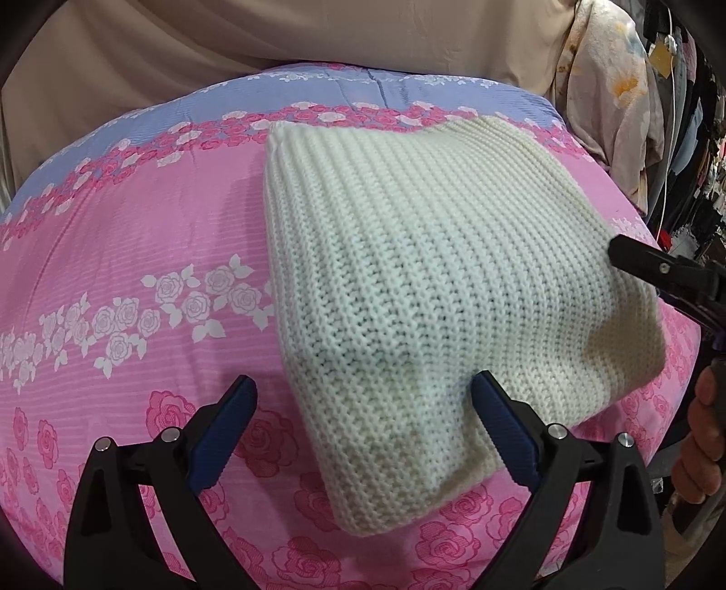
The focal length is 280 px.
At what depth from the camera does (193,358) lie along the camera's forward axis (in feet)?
0.452

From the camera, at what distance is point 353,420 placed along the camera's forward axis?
0.092m

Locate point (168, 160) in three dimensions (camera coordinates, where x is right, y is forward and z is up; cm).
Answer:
(-23.3, 24.8, 16.7)

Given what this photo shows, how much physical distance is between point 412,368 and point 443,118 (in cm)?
41.3

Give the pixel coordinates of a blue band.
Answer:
(318, 95)

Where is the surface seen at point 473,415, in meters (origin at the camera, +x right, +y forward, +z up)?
(0.049, 0.106, -0.051)

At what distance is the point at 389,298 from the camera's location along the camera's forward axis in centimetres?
9.9

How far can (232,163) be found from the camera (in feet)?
0.804

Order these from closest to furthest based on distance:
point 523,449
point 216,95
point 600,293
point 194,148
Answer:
1. point 523,449
2. point 600,293
3. point 194,148
4. point 216,95

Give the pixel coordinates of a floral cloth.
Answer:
[604, 91]

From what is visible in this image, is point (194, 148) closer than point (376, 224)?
No

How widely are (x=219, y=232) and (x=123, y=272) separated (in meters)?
0.090

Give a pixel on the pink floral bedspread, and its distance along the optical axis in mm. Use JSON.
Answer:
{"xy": [136, 254], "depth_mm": 171}

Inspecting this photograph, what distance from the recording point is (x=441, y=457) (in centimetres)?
9.6

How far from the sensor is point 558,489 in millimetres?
40

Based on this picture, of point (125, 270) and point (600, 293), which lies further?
point (125, 270)

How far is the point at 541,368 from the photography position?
0.114m

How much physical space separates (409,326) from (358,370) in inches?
0.93

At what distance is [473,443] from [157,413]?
0.537 feet

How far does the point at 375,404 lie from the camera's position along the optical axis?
0.094 m

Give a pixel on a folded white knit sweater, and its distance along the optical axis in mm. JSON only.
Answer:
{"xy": [422, 272], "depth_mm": 103}
